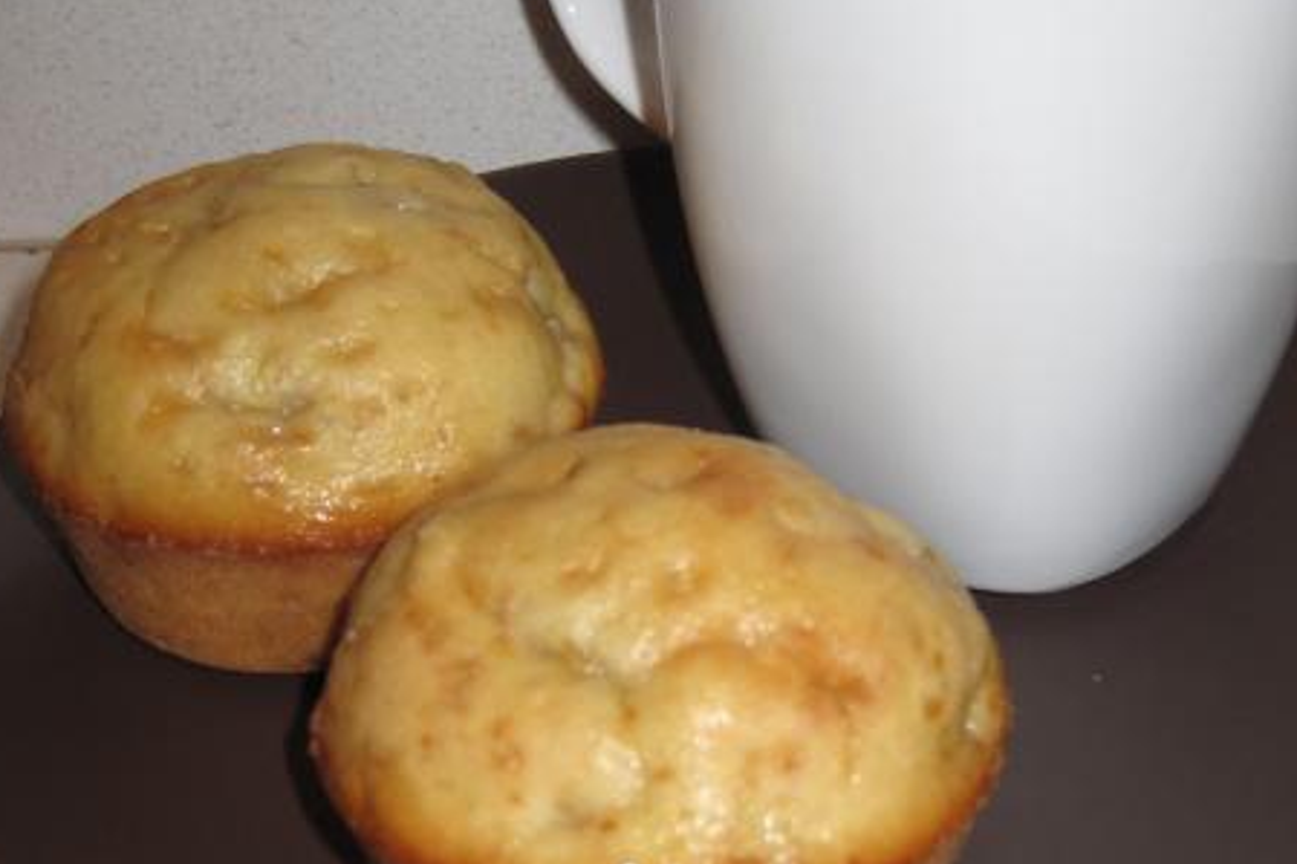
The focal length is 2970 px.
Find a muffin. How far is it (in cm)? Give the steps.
Location: (281, 382)
Endpoints: (56, 515), (535, 238)
Span in pixels = √((535 - 56)² + (515 - 238)²) = 553 px
True span ≈ 6.9 cm
Distance = focal length × true span / span in pixels = 2970 × 6.9 / 553 = 37.1 cm
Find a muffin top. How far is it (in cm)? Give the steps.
Location: (660, 686)
Endpoints: (324, 692), (1000, 680)
Span in pixels = √((1000 - 324)² + (692 - 680)²) = 676 px
True span ≈ 7.4 cm
Distance = focal length × true span / span in pixels = 2970 × 7.4 / 676 = 32.5 cm
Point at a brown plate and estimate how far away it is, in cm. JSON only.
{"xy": [1145, 703], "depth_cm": 36.1}
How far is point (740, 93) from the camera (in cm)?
36.1
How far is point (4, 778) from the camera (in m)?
0.352
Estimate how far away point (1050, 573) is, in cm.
38.9
